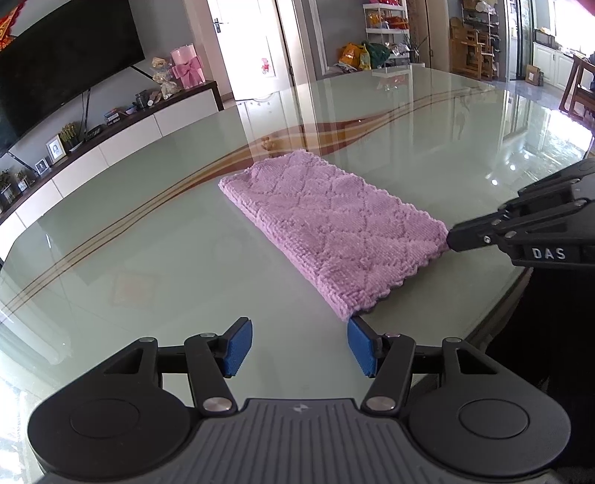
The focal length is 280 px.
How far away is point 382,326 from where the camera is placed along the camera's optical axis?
6.45 inches

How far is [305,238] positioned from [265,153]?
0.214 m

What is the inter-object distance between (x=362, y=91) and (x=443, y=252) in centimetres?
51.1

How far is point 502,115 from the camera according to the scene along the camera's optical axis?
15.38 inches

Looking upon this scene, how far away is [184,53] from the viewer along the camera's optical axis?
50.74 inches

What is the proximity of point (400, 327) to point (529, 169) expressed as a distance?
29.7 cm

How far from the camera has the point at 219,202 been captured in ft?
0.969

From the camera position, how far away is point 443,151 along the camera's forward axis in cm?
30.1

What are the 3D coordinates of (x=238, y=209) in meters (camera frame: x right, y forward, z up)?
(-0.061, 0.276, 0.050)

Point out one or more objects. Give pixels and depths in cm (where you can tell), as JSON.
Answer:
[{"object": "pink towel", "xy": [330, 231], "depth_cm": 21.0}, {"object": "glass table", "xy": [148, 238]}]

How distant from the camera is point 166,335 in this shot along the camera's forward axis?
0.610 ft

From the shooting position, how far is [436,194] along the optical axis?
0.244m

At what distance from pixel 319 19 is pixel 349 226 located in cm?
242.6

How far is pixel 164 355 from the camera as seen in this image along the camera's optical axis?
8.8cm

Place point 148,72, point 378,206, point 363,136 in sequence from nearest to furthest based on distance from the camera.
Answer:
point 378,206 → point 363,136 → point 148,72

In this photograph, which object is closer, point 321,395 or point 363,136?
point 321,395

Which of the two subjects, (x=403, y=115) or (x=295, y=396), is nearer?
(x=295, y=396)

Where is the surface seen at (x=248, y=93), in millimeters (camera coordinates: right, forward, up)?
(-519, 2478, 1702)
